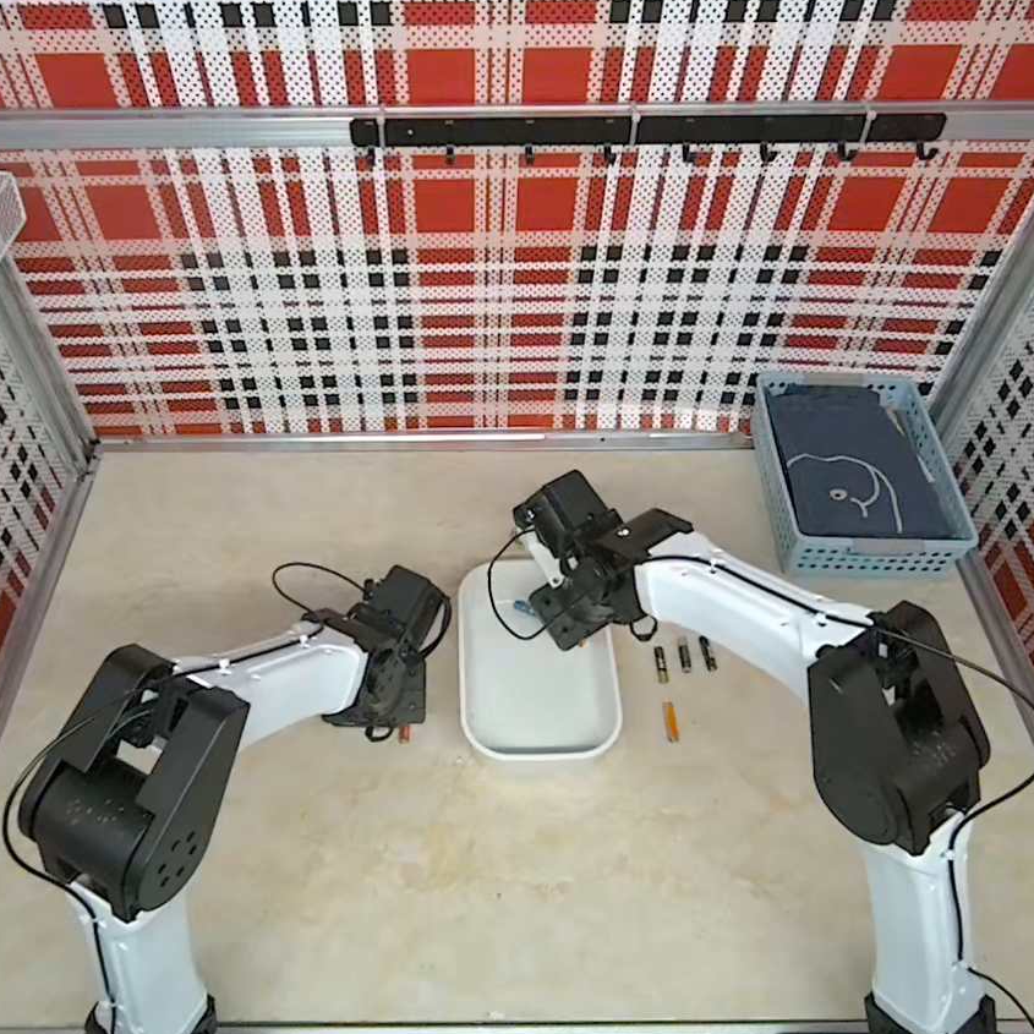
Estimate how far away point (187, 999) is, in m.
0.639
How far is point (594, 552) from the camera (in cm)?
72.3
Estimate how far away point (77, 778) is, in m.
0.510
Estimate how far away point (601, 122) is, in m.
0.890
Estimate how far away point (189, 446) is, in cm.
127.8
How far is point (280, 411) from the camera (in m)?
1.275
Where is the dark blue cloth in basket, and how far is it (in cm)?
(851, 468), 108.5 cm
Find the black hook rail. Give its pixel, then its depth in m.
(926, 129), 0.903 m
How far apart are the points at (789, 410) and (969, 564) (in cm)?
30.1
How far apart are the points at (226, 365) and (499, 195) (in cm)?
43.8
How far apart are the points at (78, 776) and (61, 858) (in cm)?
4.5
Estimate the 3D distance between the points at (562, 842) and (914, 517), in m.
0.564
